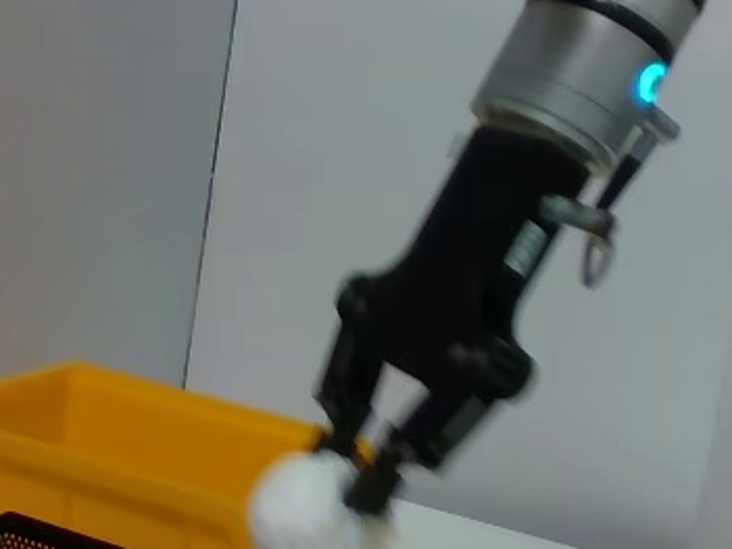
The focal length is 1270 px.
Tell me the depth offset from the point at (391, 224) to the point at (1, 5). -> About -25.6 cm
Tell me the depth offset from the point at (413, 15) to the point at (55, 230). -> About -14.0 cm
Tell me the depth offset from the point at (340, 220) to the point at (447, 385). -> About -51.4 cm
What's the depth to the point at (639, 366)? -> About 91.0 cm
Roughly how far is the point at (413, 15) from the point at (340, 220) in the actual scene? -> About 15.9 cm
